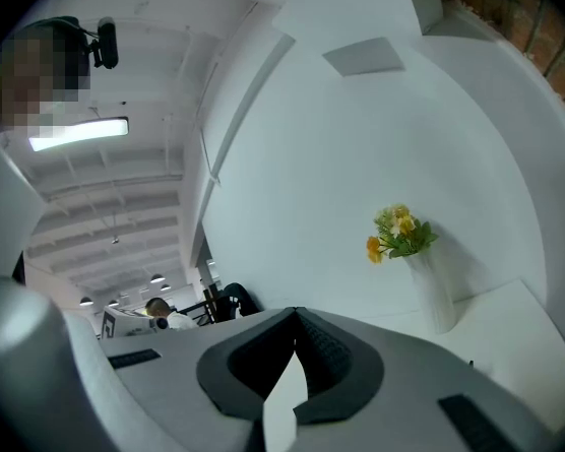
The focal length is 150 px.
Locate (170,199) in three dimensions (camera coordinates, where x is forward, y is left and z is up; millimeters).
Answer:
(3419, 2826, 663)

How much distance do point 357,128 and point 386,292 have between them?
575 millimetres

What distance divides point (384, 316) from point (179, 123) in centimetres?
299.3

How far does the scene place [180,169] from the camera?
8.440ft

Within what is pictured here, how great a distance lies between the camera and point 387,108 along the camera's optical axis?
0.34 m

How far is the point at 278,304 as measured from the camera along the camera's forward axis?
37.94 inches

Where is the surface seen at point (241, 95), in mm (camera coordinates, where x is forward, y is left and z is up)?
(843, 292, 870)

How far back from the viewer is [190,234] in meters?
2.84

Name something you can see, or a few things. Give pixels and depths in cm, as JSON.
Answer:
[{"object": "white vase", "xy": [432, 292], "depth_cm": 24.6}]

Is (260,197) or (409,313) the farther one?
(260,197)

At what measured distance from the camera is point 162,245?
14.256 feet

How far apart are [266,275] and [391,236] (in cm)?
85.7

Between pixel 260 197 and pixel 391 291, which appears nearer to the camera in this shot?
pixel 391 291

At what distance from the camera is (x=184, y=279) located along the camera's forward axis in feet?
18.32

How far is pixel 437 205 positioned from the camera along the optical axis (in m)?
0.30

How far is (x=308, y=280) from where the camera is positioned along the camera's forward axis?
72.0cm

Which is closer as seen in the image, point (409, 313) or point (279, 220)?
point (409, 313)

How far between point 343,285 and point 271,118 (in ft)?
2.99
